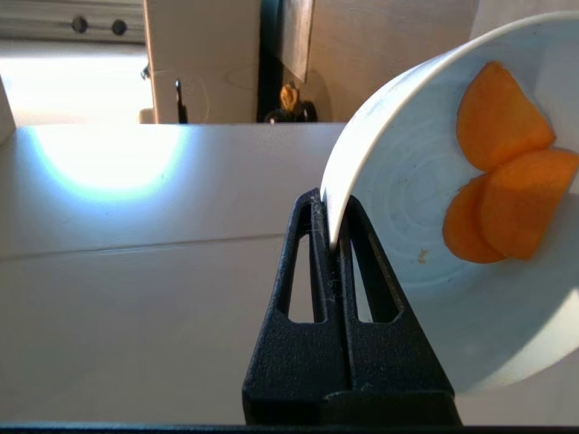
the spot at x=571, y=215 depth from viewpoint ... 17 centimeters
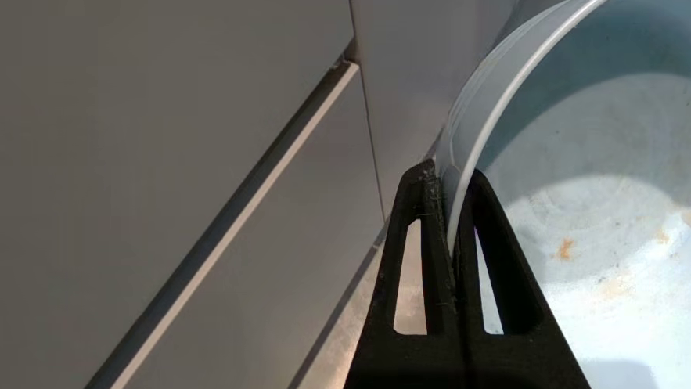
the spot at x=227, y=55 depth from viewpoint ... 29 centimeters
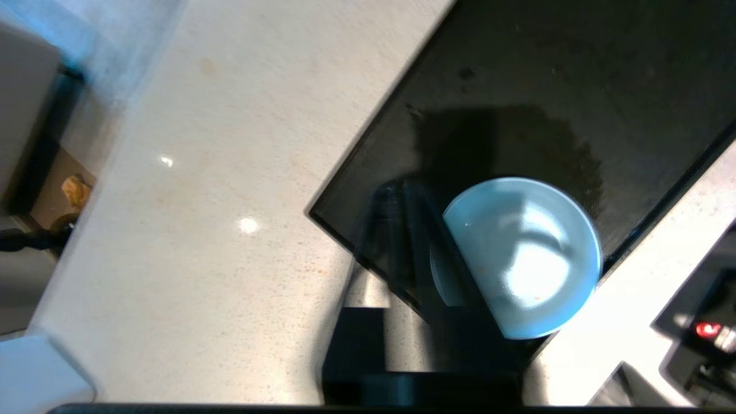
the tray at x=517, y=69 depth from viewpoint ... 34 centimeters
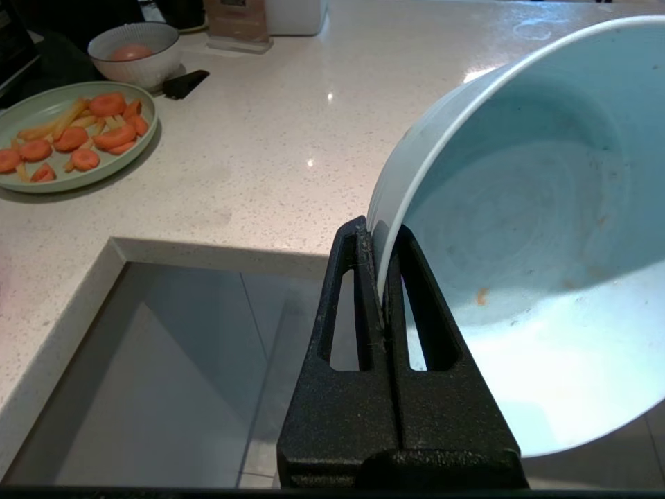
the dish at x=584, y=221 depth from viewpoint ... 20 centimeters
